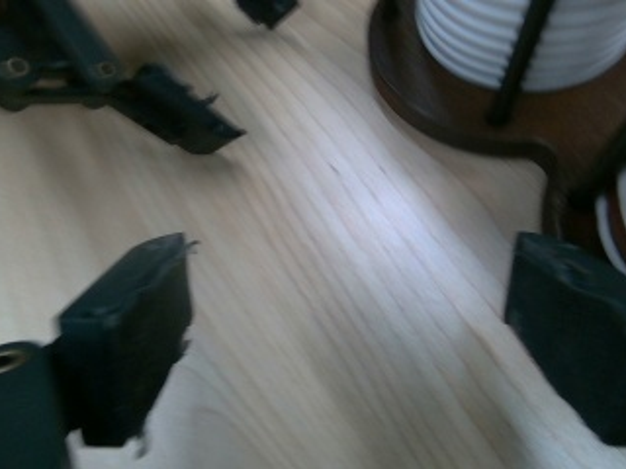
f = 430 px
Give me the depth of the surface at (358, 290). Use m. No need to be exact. I'd say 0.14 metres.
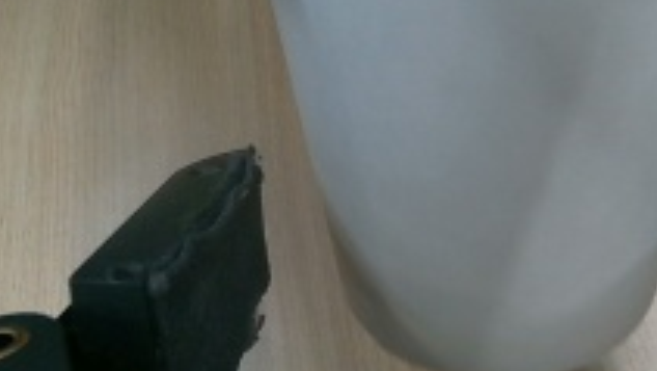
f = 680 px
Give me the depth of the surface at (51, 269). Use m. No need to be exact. I'd say 0.19 metres.
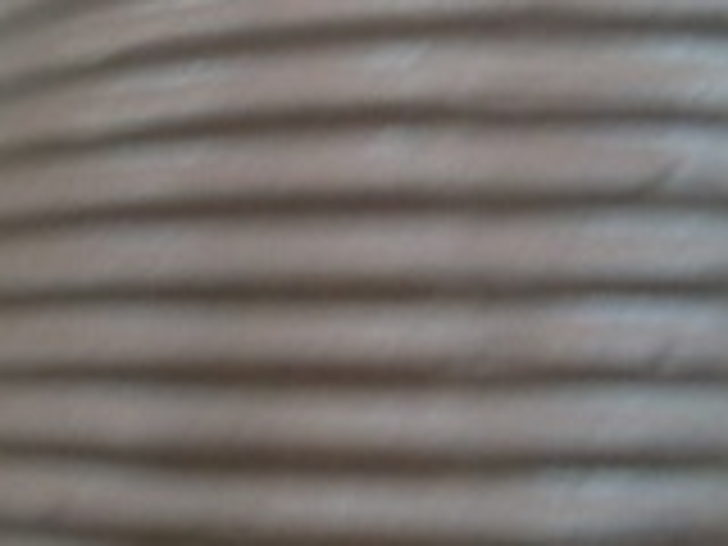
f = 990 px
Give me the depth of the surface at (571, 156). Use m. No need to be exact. I'd say 0.04 metres.
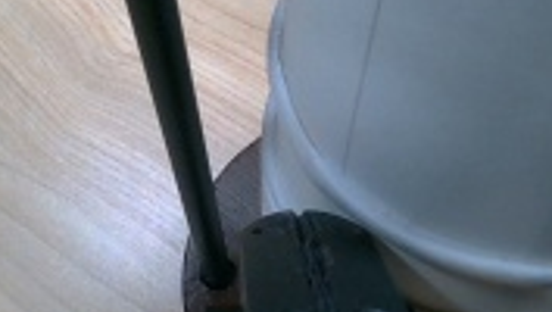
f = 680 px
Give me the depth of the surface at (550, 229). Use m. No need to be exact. I'd say 0.08 metres.
